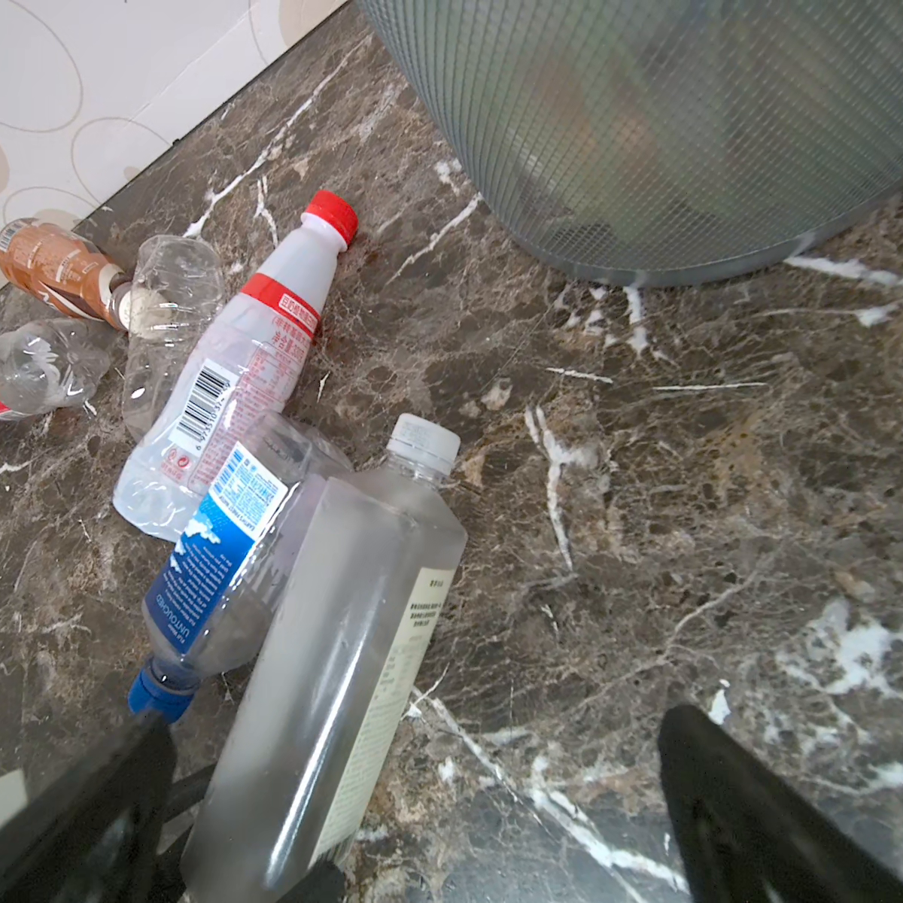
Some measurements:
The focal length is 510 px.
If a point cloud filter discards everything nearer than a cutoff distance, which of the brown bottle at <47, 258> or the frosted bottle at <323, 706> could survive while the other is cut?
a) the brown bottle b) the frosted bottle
a
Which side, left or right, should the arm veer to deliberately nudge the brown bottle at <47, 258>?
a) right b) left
b
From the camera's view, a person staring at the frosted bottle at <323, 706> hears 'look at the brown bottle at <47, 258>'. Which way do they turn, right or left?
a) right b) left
b
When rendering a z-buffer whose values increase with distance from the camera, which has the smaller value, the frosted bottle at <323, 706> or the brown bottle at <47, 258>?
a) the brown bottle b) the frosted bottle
b
